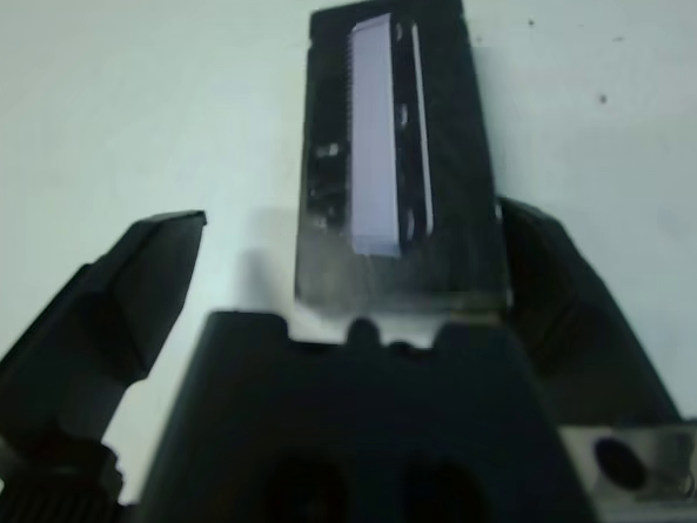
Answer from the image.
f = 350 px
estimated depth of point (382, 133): 9.5 cm
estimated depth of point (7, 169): 14.5 cm
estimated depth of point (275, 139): 12.4 cm
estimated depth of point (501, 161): 10.7 cm
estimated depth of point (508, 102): 11.3 cm
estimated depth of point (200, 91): 13.8 cm
